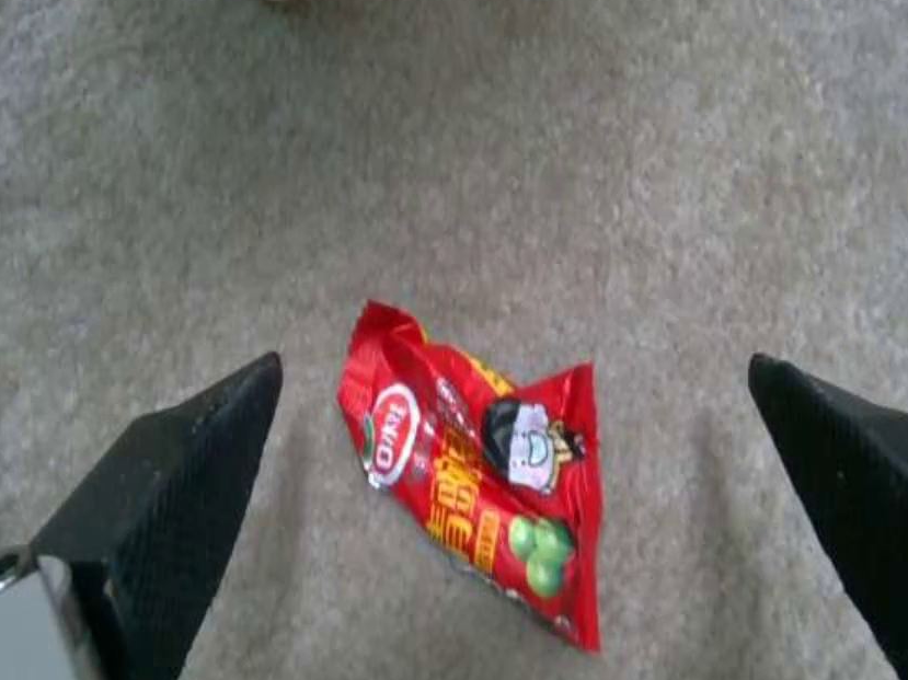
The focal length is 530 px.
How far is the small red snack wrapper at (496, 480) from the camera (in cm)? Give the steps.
Actual size ≈ 6.5 cm
Opposite edges: (351, 438), (601, 512)
Apparent size = sqrt((601 - 351)^2 + (512 - 438)^2) = 261 px
Distance from the camera = focal length * actual size / apparent size = 530 * 6.5 / 261 = 13.2 cm
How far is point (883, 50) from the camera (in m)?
0.171
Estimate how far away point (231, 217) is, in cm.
15.4
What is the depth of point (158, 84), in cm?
16.1
